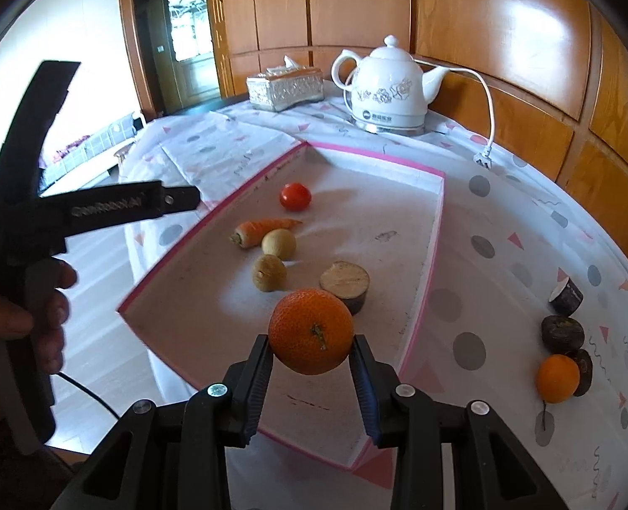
<question>Who is nearer to the camera, the spot at pixel <261, 62> or the spot at pixel <342, 193>?</question>
<answer>the spot at pixel <342, 193></answer>
<question>How far apart, point to point, are the spot at pixel <198, 196> and the spot at pixel <342, 193>, in centimeters? No need to be exact.</question>
<answer>16 cm</answer>
<question>the spot at pixel <149, 252> or the spot at pixel <128, 367> nearer to camera</question>
<answer>the spot at pixel <149, 252></answer>
